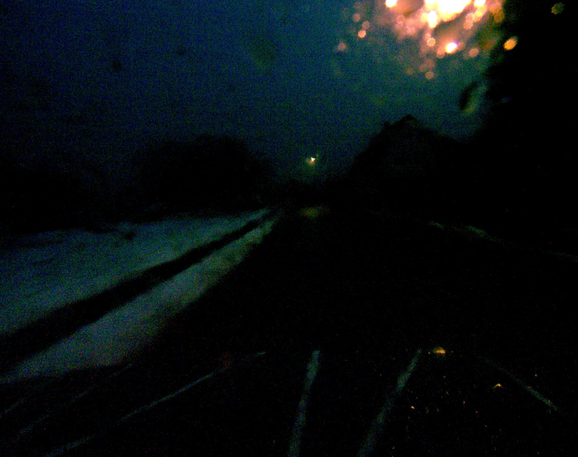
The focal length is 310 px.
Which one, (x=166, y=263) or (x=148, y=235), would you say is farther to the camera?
(x=148, y=235)

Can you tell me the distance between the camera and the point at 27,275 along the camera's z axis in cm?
781

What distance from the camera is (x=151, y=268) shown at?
6765 mm

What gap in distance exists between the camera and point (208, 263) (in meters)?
7.31

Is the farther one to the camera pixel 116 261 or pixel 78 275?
pixel 116 261

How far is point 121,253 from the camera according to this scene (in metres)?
9.52

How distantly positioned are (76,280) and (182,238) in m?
5.38

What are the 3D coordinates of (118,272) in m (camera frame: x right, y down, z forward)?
(-3.50, 0.82, 6.52)

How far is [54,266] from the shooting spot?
28.5ft

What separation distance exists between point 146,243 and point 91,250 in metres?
1.99

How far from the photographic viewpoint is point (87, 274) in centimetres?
688

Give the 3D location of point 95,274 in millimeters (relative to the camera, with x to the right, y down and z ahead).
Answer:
(-3869, 855, 6409)

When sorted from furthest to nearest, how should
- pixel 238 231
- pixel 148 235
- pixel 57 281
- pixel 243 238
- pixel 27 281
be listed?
pixel 148 235, pixel 238 231, pixel 243 238, pixel 27 281, pixel 57 281

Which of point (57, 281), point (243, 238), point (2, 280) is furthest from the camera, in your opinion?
point (243, 238)

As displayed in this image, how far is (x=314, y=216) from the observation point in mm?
23690

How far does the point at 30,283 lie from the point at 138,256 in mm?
2083

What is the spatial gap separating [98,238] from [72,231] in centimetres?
1278

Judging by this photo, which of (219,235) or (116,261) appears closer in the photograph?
(116,261)

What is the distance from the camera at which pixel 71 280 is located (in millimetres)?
6216

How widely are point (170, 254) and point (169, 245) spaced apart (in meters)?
1.61

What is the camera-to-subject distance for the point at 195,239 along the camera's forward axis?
10.7m

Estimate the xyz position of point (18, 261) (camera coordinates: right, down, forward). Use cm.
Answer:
(-969, 105, 1170)

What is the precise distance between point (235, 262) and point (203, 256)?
4.68 ft
